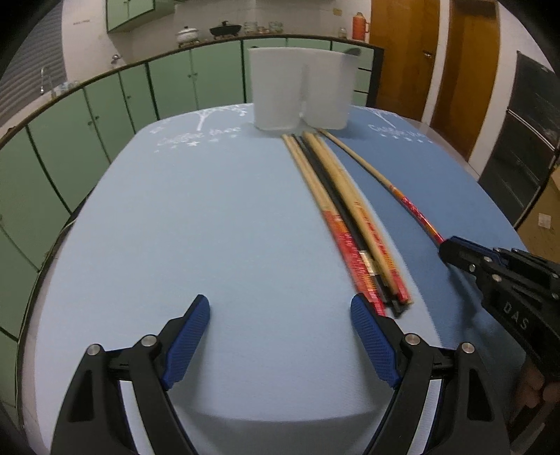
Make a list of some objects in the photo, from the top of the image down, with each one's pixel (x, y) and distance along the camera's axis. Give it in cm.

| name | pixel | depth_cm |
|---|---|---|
| green cabinet | [217, 68] | 136.4 |
| white plastic container | [277, 73] | 21.0 |
| white plastic container | [330, 84] | 22.8 |
| green cabinet | [173, 85] | 144.1 |
| green cabinet | [136, 89] | 121.4 |

